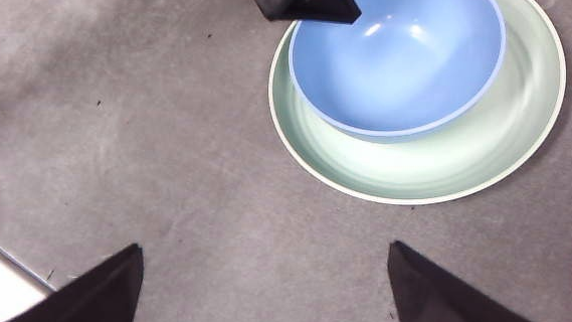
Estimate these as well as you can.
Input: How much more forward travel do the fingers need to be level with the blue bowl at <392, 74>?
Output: 9.8in
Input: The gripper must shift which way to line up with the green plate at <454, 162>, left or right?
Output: right
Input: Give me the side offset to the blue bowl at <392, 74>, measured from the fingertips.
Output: right by 3.9in
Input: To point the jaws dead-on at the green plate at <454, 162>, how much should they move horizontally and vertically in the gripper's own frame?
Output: right by 5.1in, then down by 2.0in
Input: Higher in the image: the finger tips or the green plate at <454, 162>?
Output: the green plate at <454, 162>
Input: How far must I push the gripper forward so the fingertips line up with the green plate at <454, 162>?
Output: 7.2in
